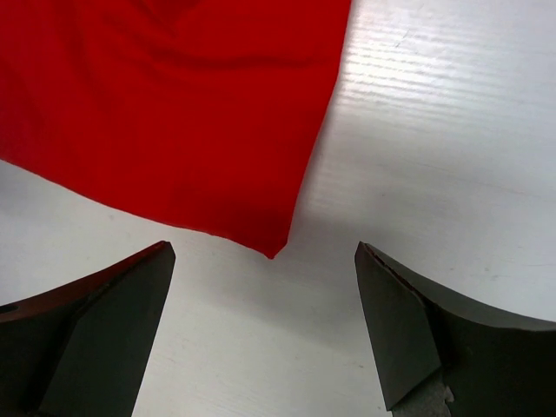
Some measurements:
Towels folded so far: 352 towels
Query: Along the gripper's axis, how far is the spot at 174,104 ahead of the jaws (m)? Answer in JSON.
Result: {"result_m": 0.094}
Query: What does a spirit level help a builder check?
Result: A spirit level helps check whether a surface is perfectly horizontal or vertical.
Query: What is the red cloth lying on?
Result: The red cloth is lying on a pale, whitish surface.
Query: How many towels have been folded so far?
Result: 352 towels
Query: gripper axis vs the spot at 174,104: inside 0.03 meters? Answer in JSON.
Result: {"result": false}
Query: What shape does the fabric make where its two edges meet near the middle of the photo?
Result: A pointed corner
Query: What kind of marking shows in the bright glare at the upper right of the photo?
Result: Fine parallel lines
